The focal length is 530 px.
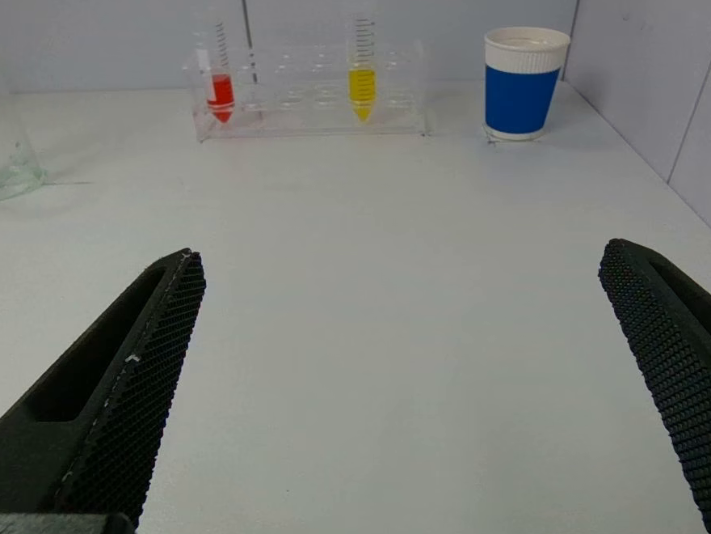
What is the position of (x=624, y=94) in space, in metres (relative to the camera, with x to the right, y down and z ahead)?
(0.268, -0.171, 0.522)

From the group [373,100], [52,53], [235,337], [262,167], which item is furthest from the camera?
[52,53]

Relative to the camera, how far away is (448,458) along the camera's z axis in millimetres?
242

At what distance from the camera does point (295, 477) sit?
0.237 metres

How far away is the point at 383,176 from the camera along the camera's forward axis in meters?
0.473

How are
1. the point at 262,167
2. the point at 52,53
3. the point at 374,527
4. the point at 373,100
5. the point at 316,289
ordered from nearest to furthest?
the point at 374,527
the point at 316,289
the point at 262,167
the point at 373,100
the point at 52,53

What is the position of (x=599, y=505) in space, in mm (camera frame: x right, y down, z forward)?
(105, 102, 220)

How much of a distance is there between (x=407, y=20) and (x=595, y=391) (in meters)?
0.525

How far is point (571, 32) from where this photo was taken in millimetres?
651

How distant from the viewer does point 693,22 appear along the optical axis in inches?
16.19

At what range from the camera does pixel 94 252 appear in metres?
0.393

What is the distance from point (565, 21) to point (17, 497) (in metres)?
0.728

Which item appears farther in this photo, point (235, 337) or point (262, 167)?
point (262, 167)

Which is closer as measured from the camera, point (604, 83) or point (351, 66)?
point (351, 66)

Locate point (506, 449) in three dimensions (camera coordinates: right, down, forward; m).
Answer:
(0.071, 0.086, 0.245)

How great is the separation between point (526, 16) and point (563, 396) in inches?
21.00

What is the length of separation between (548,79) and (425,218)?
0.195 m

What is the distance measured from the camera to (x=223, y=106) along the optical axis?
0.544m

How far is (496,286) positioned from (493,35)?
29.1cm

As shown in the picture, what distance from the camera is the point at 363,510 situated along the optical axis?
0.733 ft

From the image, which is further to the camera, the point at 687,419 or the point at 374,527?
the point at 374,527

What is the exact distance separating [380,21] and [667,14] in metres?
0.319

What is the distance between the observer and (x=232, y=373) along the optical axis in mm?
290
